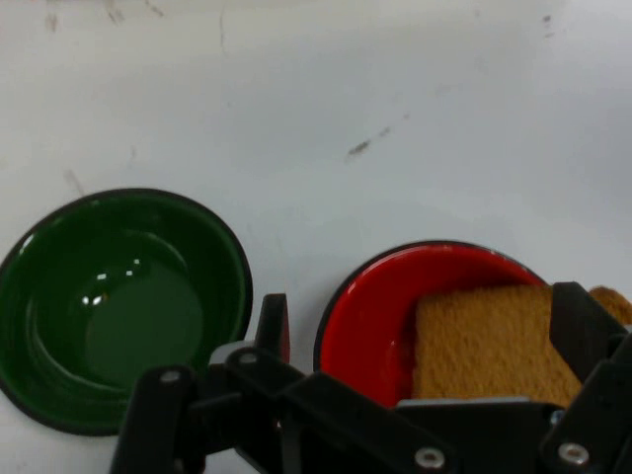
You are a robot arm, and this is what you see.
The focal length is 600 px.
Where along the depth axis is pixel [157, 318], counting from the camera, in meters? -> About 0.408 meters from the camera.
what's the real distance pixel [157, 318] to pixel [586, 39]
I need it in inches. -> Somewhere around 17.0 inches.
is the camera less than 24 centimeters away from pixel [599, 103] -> No.
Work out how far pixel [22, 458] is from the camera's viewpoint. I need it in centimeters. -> Maybe 37.2 centimeters.
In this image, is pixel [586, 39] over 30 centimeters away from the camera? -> Yes.
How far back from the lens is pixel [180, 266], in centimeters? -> 41.2 centimeters from the camera.
